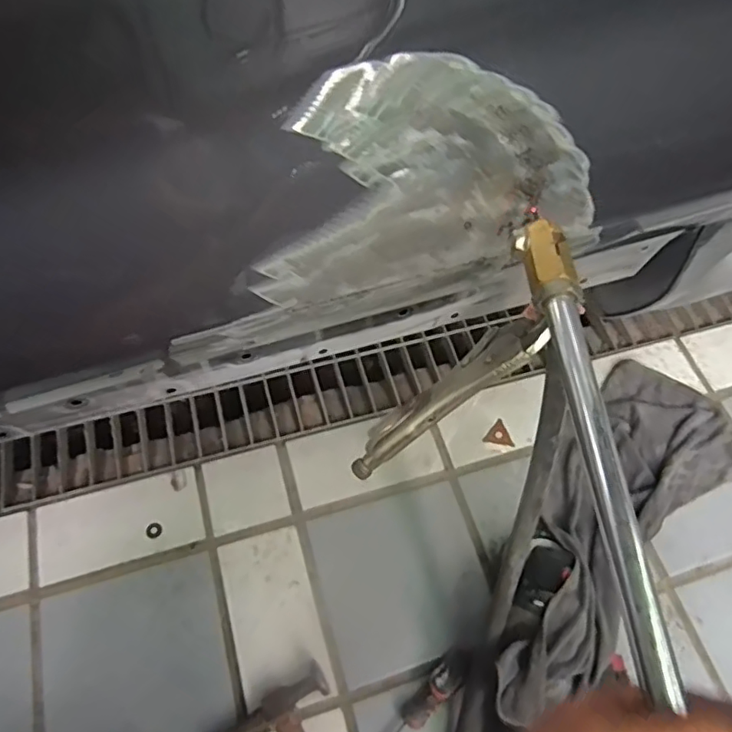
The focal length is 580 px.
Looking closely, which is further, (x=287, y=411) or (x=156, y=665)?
(x=287, y=411)

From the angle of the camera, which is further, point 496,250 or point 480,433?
point 480,433

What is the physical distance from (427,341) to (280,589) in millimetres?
414

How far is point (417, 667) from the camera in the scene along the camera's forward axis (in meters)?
0.663

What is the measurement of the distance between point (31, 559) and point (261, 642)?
29.8cm

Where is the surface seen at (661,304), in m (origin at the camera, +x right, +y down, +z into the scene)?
(0.280, -0.058, 0.546)

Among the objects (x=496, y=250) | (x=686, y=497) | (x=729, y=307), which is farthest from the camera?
(x=729, y=307)

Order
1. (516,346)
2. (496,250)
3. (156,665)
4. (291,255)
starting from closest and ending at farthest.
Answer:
1. (291,255)
2. (496,250)
3. (516,346)
4. (156,665)

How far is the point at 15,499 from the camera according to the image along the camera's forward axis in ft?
2.436

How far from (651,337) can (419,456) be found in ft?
1.416

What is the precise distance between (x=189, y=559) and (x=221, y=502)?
9.85 inches

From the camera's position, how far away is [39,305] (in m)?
0.672

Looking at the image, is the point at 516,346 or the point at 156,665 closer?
the point at 516,346

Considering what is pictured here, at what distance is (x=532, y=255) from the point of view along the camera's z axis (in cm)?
30.7

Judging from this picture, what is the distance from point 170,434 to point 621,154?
66.6cm

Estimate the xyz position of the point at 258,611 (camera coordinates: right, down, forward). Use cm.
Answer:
(-12.9, 29.4, 69.2)

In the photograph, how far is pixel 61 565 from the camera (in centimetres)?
69.8

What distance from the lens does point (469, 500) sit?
0.762 m

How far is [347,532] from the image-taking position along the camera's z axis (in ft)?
2.430

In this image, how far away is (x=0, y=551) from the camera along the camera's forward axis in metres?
0.705

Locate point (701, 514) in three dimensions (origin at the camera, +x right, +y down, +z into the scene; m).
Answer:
(0.455, 0.201, 0.784)

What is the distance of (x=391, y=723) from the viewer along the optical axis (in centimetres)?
63.1

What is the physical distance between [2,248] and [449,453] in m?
0.590
